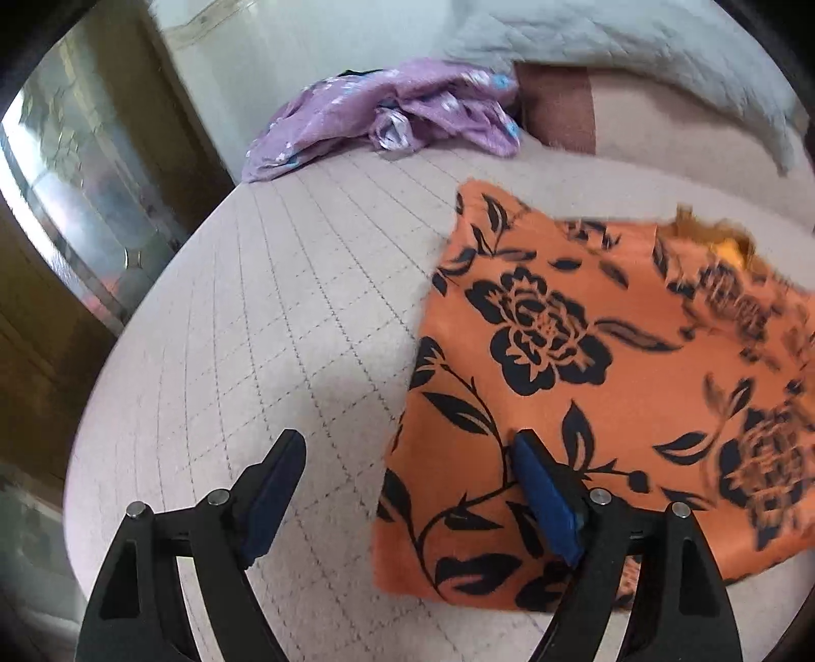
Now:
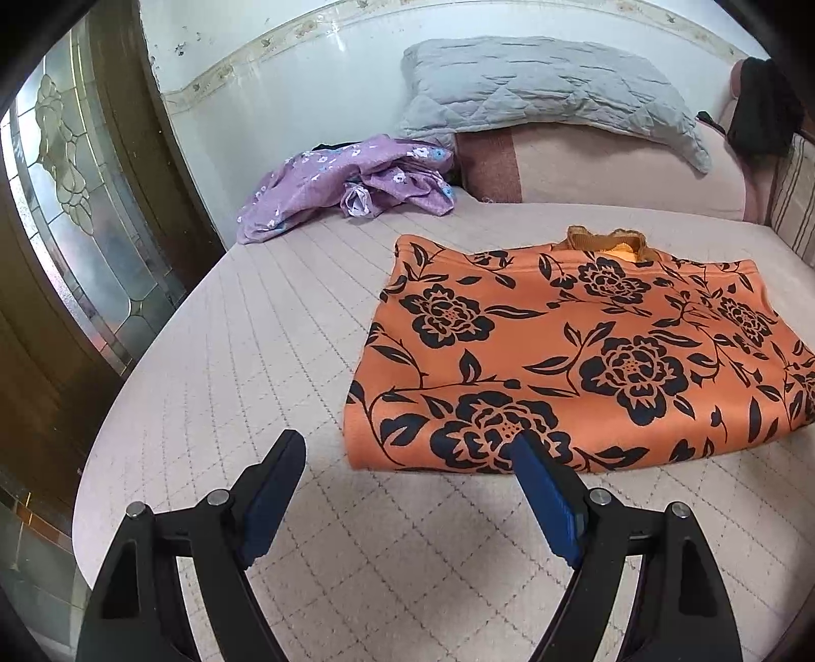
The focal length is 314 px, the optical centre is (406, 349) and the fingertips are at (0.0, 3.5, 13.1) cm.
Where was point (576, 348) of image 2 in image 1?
[717, 420]
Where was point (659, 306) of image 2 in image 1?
[781, 352]
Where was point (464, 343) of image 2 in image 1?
[570, 388]
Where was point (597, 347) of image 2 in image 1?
[738, 422]
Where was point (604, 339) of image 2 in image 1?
[746, 409]
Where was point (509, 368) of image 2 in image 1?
[634, 447]
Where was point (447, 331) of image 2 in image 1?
[543, 359]
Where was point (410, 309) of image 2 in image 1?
[485, 313]
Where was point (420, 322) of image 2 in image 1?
[502, 341]
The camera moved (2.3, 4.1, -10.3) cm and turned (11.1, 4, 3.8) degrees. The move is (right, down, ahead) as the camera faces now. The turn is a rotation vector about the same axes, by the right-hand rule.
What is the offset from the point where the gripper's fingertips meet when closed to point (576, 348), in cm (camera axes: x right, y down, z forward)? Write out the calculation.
Match in image 1: (717, 420)
Lens distortion: too large to triangulate
Depth by eye ≈ 19.2 cm
Right of the camera ≈ 11.7 cm
Down from the camera ≈ 0.0 cm
Offset = (right, down, depth) - fingertips = (11.7, 0.0, 19.2) - (0.0, 3.5, 13.1) = (11.7, -3.5, 6.1) cm
Between the fingers? no
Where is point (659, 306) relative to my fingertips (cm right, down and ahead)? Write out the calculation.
Match in image 1: (781, 352)
Lens distortion: large, but it has little effect on this depth
Corrected for the turn = (781, 352) rotated by (-11.1, -4, -3.8) degrees = (737, 388)
Disparity in y = 388 - 306 = 82 px
Pixels from centre = 388 - 349 = 39 px
Depth = (focal length * move down - pixels from centre * move ahead) / disparity = (314 * 4.1 - 39 * (-10.3)) / 82 = (1287.4 - (-401.7)) / 82 = 1689.1 / 82 = 20.6 cm
Right of the camera ≈ 22.3 cm
Down from the camera ≈ -3.8 cm
Offset = (right, down, depth) - fingertips = (22.3, -3.8, 20.6) - (0.0, 3.5, 13.1) = (22.3, -7.3, 7.5) cm
Between the fingers? no
